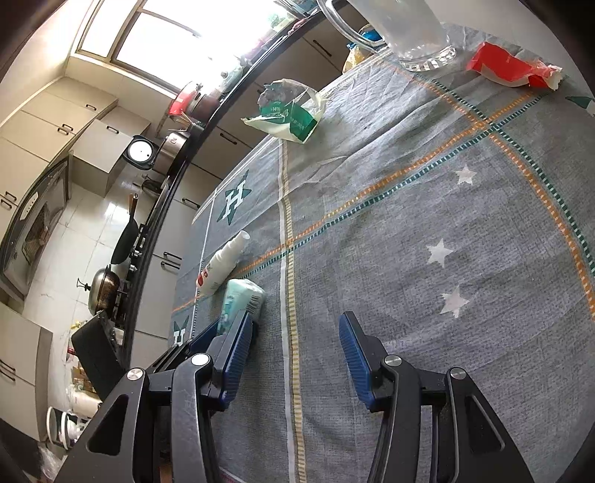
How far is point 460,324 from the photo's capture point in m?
0.089

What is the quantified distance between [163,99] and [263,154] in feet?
6.031

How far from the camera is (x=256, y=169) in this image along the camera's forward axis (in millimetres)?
359

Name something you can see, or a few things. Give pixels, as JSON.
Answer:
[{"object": "red wrapper", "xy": [513, 69]}]

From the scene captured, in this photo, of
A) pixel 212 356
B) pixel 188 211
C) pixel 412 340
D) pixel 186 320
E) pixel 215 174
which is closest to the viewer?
pixel 212 356

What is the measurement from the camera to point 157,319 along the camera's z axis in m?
0.888

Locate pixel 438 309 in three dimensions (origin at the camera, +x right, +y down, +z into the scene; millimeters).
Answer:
(77, 28, 101)

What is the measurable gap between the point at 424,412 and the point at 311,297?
0.116 meters

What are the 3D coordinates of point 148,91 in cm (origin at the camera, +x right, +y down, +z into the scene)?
(-121.9, -139.0, 124.6)

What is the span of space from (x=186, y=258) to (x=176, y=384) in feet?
1.478

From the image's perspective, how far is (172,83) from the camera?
1289mm

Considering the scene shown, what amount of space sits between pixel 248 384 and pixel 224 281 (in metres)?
0.143

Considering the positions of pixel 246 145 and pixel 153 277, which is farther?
pixel 246 145

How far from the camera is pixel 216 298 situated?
29.1 centimetres

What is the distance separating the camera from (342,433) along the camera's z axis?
4.23 inches

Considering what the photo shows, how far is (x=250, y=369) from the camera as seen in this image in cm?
19.1

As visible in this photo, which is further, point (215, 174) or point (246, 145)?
point (215, 174)

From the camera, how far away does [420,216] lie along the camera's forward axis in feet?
0.420
